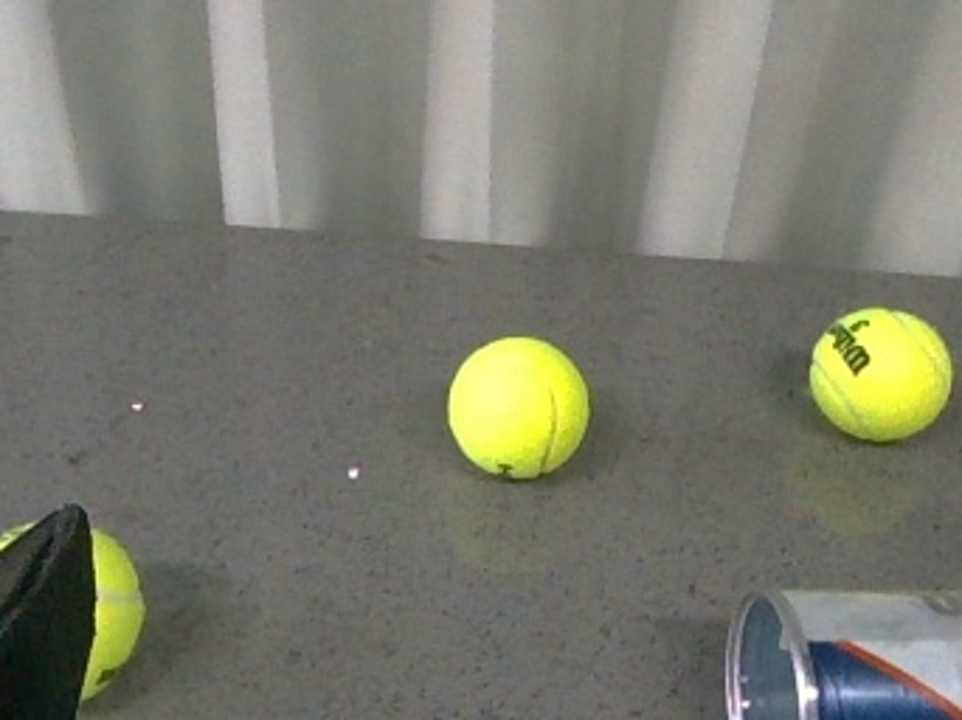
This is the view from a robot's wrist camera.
width of the ball at pixel (518, 400) (cm) = 6.7
the ball at pixel (518, 400) camera range (cm) = 52.6
